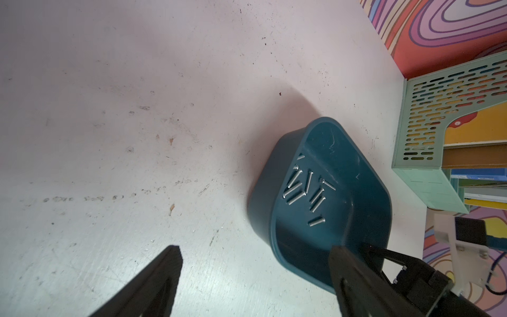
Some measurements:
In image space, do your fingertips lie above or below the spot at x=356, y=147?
below
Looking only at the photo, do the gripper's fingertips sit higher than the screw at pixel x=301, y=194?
no
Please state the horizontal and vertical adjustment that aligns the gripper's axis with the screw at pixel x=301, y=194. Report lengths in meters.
0.072 m to the right, 0.080 m down
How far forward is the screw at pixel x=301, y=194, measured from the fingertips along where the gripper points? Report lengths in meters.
0.150 m
